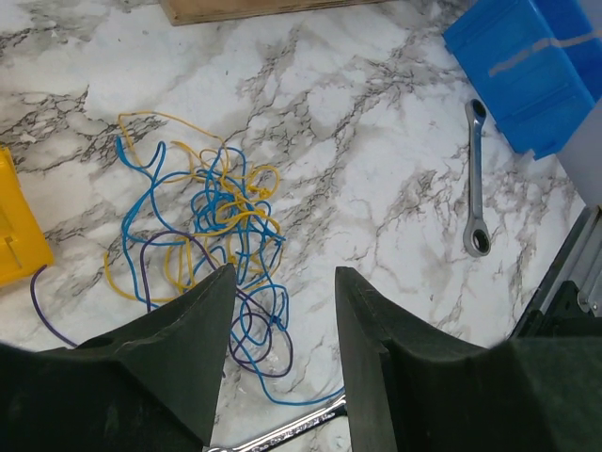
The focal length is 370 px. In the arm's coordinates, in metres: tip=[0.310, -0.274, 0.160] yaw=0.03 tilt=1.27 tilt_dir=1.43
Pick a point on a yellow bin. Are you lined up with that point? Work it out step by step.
Yellow bin: at (25, 251)
Where the gripper would land, going straight down: (201, 316)
Gap right in the picture ≈ -0.105 m
Gap up in the picture ≈ 0.021 m
Picture right, in the arm's axes = (cos(yaw), sin(yaw)) = (cos(0.03), sin(0.03)) = (1.000, 0.030)
Picture up, in the arm's axes = (-sin(yaw), cos(yaw)) = (-0.030, 1.000)
Move = gap right × picture right + gap up × picture up = -0.105 × (1.000, 0.030) + 0.021 × (-0.030, 1.000) = (-0.106, 0.018) m
Target = tip + move = (0.310, -0.274) + (-0.106, 0.018) = (0.204, -0.256) m
Distance to move = √((-0.106)² + 0.018²) = 0.108 m
Lined up (within 0.02 m)? 0.108 ≥ 0.02, so no
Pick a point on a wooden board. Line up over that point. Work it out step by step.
Wooden board: at (203, 14)
Where the gripper would land, going straight down: (201, 316)
Gap right in the picture ≈ -0.029 m
Gap up in the picture ≈ 0.258 m
Picture right, in the arm's axes = (cos(yaw), sin(yaw)) = (cos(0.03), sin(0.03)) = (1.000, 0.030)
Picture up, in the arm's axes = (-sin(yaw), cos(yaw)) = (-0.030, 1.000)
Move = gap right × picture right + gap up × picture up = -0.029 × (1.000, 0.030) + 0.258 × (-0.030, 1.000) = (-0.037, 0.257) m
Target = tip + move = (0.310, -0.274) + (-0.037, 0.257) = (0.273, -0.017) m
Distance to move = √((-0.037)² + 0.257²) = 0.260 m
Lined up to begin with (within 0.02 m)? 0.260 ≥ 0.02, so no
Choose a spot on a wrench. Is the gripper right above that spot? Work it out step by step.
Wrench: at (477, 242)
Where the gripper would land, going straight down: (201, 316)
Gap right in the picture ≈ 0.311 m
Gap up in the picture ≈ 0.103 m
Picture right, in the arm's axes = (cos(yaw), sin(yaw)) = (cos(0.03), sin(0.03)) = (1.000, 0.030)
Picture up, in the arm's axes = (-sin(yaw), cos(yaw)) = (-0.030, 1.000)
Move = gap right × picture right + gap up × picture up = 0.311 × (1.000, 0.030) + 0.103 × (-0.030, 1.000) = (0.308, 0.112) m
Target = tip + move = (0.310, -0.274) + (0.308, 0.112) = (0.618, -0.162) m
Distance to move = √(0.308² + 0.112²) = 0.328 m
Lined up (within 0.02 m)? 0.328 ≥ 0.02, so no
